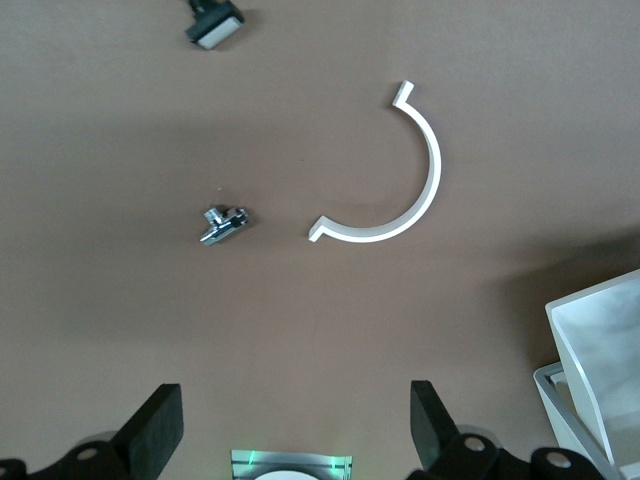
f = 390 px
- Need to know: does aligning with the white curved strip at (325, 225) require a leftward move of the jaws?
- no
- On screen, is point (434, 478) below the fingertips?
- Yes.
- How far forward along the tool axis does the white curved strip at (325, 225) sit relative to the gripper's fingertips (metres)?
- For the fingertips to be even with the white curved strip at (325, 225), the arm must advance 0.286 m.
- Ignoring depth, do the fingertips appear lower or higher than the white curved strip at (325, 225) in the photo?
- In the photo, the fingertips appear lower than the white curved strip at (325, 225).
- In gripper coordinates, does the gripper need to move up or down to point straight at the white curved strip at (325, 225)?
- In the gripper's own frame, pointing straight at the white curved strip at (325, 225) requires the gripper to move up.
